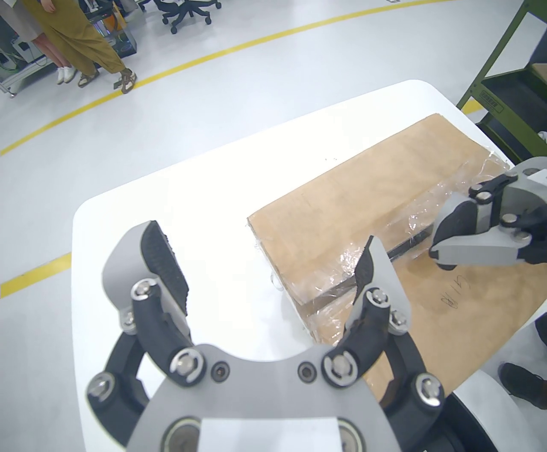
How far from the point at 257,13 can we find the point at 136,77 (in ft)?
4.761

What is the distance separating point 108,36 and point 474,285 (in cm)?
306.0

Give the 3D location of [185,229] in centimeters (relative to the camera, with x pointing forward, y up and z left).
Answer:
(43.5, -0.4, 17.2)

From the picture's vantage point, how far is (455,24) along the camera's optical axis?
173.4 cm

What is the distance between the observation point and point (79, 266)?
16.92 inches

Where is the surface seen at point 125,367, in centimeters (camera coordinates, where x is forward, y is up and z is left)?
(6.9, -5.0, 5.0)

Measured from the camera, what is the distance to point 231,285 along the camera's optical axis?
0.381m

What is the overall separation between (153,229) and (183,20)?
10.588 feet

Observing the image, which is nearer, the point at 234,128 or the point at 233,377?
the point at 233,377

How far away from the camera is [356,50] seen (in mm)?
1624

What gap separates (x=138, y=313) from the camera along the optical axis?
0.231 ft

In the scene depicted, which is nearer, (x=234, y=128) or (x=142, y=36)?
(x=234, y=128)

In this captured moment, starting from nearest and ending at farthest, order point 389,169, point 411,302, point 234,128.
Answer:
point 411,302
point 389,169
point 234,128

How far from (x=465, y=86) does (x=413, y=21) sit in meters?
1.057

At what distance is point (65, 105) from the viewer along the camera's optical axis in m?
1.759

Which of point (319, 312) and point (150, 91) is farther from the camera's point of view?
point (150, 91)

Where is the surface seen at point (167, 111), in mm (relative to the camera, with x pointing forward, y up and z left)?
(1543, 897, 764)

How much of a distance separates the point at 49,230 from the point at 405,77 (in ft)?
8.909

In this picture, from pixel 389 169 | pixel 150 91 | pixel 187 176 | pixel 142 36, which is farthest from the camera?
pixel 142 36

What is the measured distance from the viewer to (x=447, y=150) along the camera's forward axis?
23.3 cm

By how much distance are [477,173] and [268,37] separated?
237.1 cm

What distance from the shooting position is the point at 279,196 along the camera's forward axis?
17.22 inches

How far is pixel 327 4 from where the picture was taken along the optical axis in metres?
2.004
